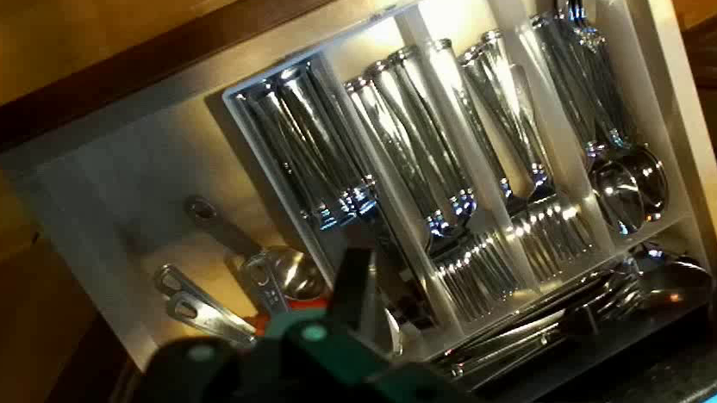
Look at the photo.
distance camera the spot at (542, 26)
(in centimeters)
46.7
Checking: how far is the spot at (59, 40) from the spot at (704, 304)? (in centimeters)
95.3
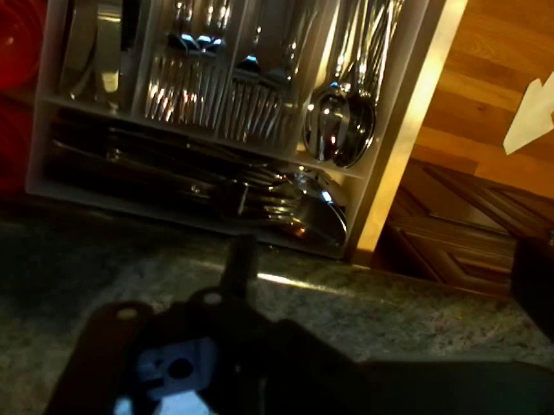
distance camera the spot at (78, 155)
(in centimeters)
42.5
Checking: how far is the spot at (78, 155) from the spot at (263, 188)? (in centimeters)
16.6
